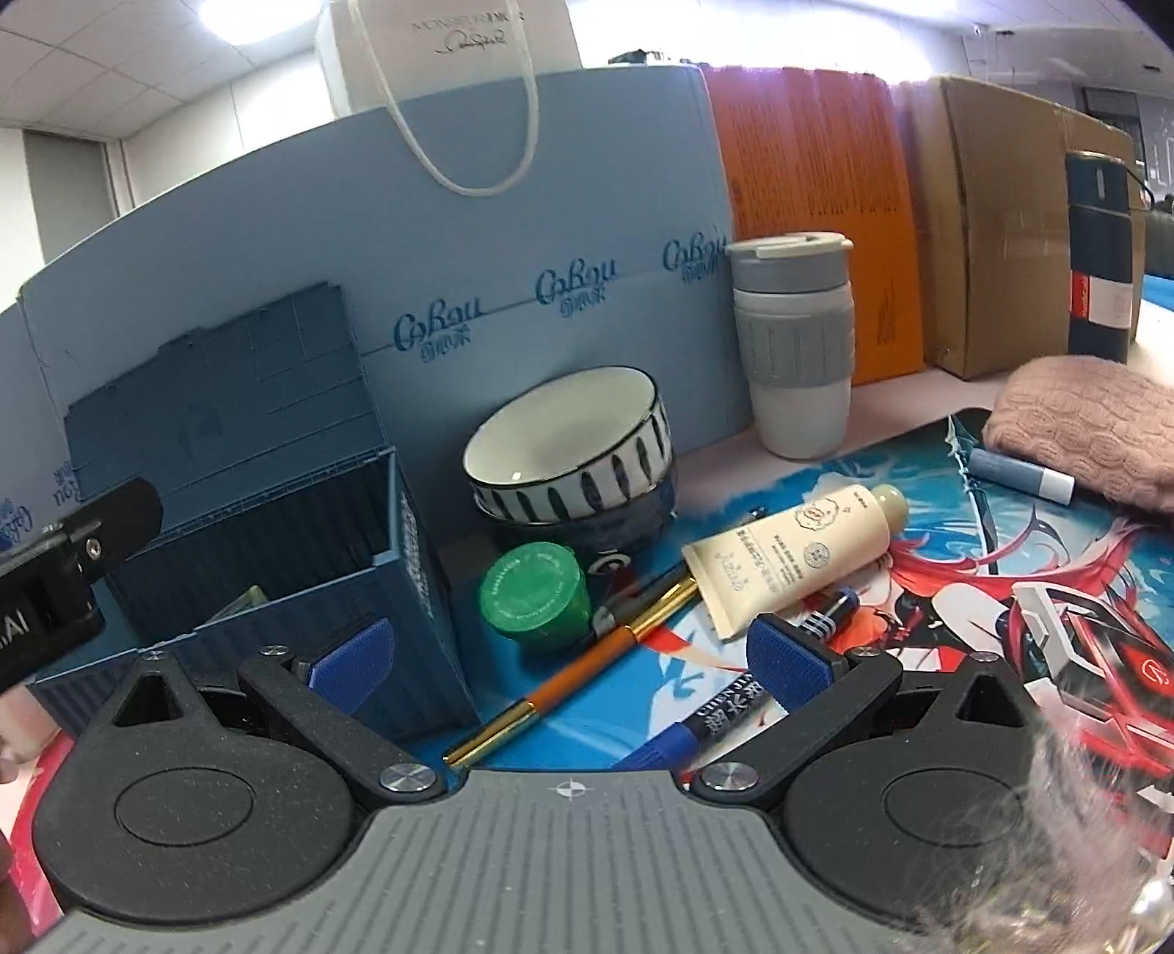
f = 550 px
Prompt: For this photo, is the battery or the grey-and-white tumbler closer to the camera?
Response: The battery

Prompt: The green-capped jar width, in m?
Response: 0.048 meters

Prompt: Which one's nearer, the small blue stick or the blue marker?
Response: The blue marker

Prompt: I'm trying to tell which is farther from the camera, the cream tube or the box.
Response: The cream tube

